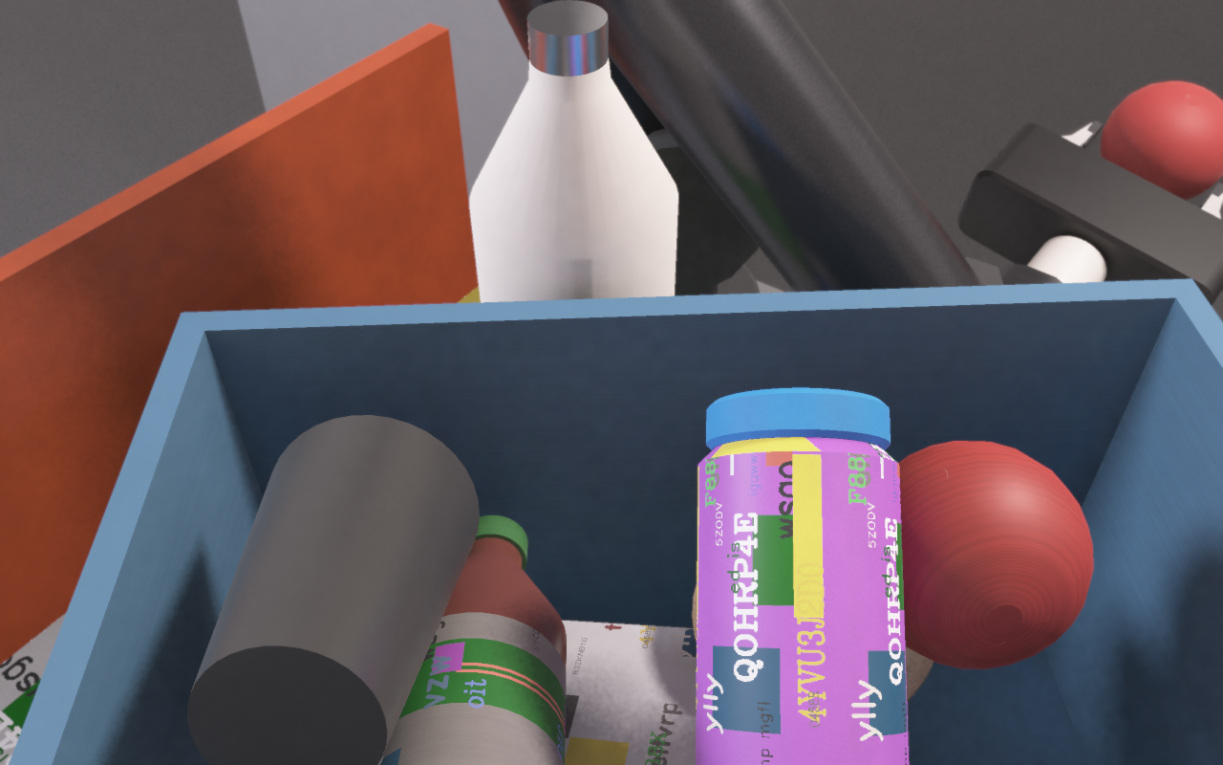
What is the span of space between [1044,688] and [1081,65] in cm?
278.4

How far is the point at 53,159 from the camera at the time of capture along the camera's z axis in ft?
8.568

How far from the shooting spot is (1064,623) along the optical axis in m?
0.349

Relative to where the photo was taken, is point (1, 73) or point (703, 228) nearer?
point (703, 228)

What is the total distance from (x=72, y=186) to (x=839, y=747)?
2645 millimetres

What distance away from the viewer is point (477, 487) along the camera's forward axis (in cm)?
48.2

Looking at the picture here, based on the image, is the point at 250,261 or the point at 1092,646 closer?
the point at 1092,646

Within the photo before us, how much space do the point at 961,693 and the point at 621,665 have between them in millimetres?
206

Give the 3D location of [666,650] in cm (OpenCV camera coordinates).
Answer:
(2.2, 10.7, 43.2)

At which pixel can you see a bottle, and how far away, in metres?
(489, 667), 0.366 metres

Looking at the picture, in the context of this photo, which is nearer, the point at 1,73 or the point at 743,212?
the point at 743,212

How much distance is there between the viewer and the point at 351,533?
1.060 feet

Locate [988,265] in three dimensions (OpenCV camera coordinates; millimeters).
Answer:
(217, -67, 622)

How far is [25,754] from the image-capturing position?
0.288 metres

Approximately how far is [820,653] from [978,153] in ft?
8.257

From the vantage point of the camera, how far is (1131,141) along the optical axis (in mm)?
699

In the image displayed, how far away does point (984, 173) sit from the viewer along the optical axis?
672 millimetres

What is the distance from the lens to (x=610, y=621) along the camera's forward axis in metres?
0.558
